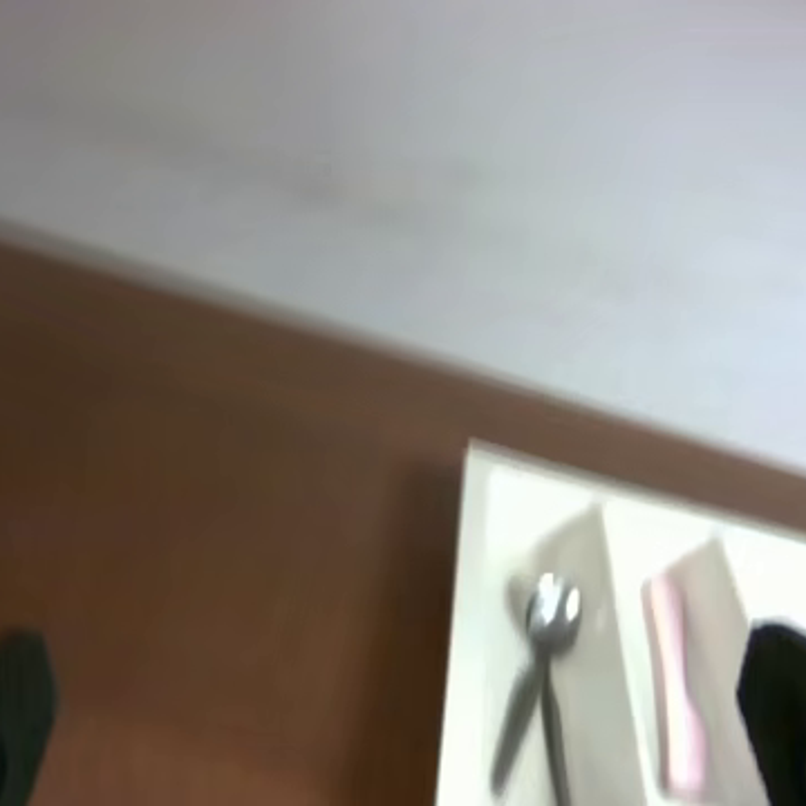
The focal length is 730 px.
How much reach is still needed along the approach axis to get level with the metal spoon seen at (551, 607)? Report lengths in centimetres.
25.6
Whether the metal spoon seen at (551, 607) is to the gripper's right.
Yes.
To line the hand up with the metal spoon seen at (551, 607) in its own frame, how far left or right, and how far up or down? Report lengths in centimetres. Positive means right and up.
[8.7, -21.9]
